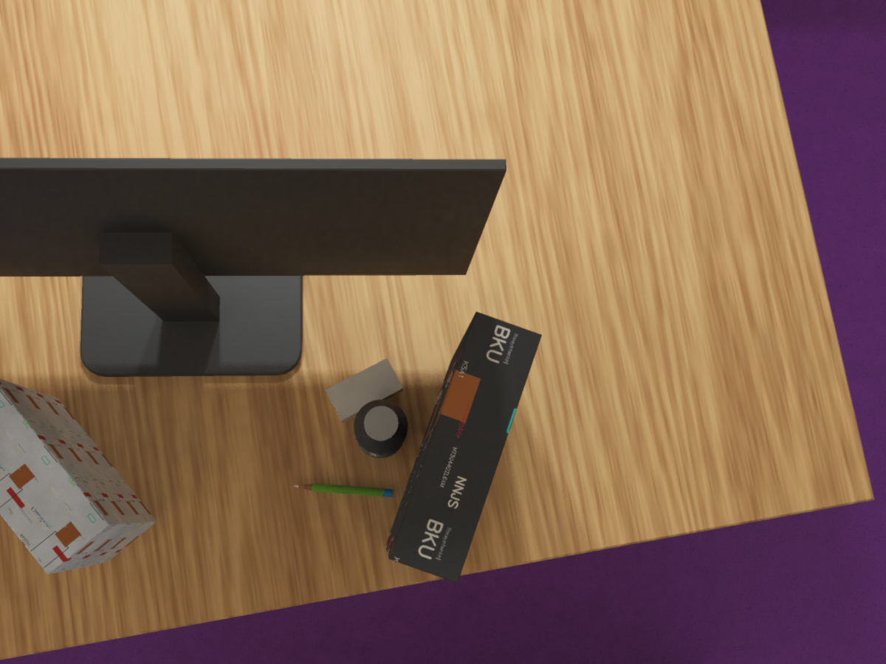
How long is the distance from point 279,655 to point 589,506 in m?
0.997

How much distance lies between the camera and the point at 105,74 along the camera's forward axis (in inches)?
46.20

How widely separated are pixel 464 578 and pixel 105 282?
1.053m

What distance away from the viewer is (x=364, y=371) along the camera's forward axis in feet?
3.642

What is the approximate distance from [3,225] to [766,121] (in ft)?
2.569

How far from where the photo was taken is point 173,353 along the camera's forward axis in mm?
1123

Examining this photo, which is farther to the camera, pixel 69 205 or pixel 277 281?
pixel 277 281

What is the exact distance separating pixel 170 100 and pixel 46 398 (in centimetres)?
33.7

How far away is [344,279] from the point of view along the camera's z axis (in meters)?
1.155

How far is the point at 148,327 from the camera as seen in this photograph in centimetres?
112.6

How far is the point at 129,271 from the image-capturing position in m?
0.888

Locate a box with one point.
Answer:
[462,447]

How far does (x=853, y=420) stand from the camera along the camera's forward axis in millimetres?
1164

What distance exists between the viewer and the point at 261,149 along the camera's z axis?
1.171 m

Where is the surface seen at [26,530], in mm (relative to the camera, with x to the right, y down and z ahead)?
(-334, 160, 902)

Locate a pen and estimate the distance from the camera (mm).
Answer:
(348,490), 1114 mm

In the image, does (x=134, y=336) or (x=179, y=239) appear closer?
(x=179, y=239)

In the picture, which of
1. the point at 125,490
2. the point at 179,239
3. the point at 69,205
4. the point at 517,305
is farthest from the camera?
the point at 517,305

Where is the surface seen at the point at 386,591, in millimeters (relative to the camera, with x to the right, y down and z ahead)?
(-99, 456, 1974)
